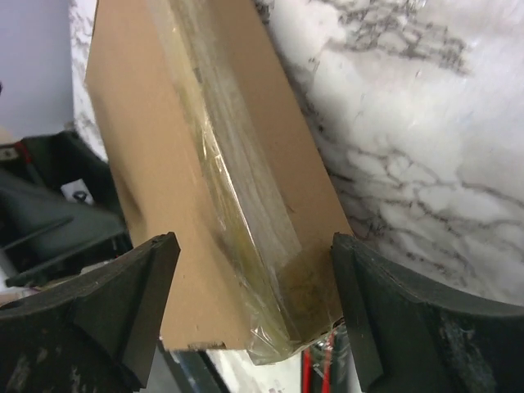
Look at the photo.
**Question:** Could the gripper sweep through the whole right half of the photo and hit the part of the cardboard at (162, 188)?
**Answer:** no

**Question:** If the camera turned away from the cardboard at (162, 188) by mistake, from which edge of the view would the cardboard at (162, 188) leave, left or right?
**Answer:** left

